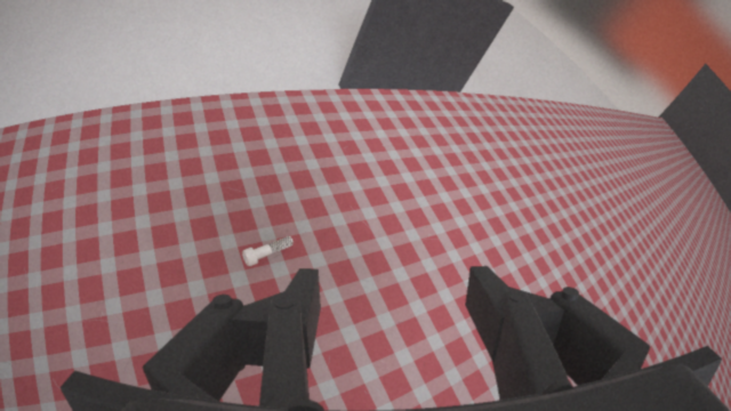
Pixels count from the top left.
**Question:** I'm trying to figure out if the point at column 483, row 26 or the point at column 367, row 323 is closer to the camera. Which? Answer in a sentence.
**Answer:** Between the point at column 483, row 26 and the point at column 367, row 323, the lens is nearest to the point at column 367, row 323.

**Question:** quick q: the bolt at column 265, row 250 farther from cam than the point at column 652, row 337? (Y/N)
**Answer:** N

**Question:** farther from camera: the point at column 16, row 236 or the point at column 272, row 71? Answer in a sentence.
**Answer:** Of the point at column 16, row 236 and the point at column 272, row 71, the more remote from the camera is the point at column 272, row 71.

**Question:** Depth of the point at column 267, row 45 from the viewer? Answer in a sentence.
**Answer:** The point at column 267, row 45 appears at a camera distance of 161.6 cm.

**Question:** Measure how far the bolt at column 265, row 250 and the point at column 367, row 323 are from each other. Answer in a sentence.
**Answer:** The distance from the bolt at column 265, row 250 to the point at column 367, row 323 is 5.8 cm.

